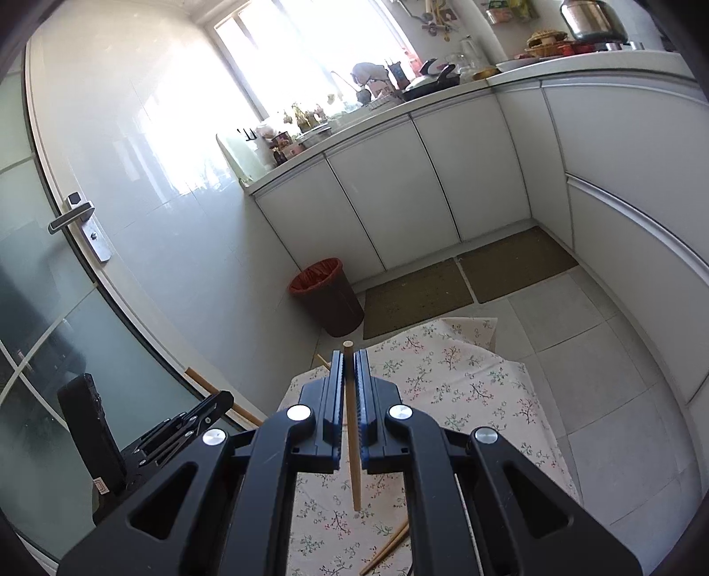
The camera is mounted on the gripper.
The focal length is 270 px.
[request] Work out how far the red-lined bin near 326,295 is from the cloth near 465,390. (Unit: centimeters)
[reply] 75.2 centimeters.
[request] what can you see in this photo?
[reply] wooden sticks, floral cloth, bin, floor mats, cupboards, counter with kitchen items, window, door handle, black gripper
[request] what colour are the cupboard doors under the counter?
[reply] the cupboard doors are white.
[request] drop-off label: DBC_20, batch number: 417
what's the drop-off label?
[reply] the drop-off label is DBC_20.
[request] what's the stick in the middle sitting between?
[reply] the wooden stick is between the two black gripper jaws.
[request] Does the spot at pixel 296,100 sit beyond the 330 centimeters mark from the camera?
[reply] No.
[request] Given 60 centimeters, is the red-lined bin near 326,295 nearer the camera than that?
[reply] No.
[request] Given 24 centimeters, is the cloth near 465,390 nearer the camera than that?
[reply] No.
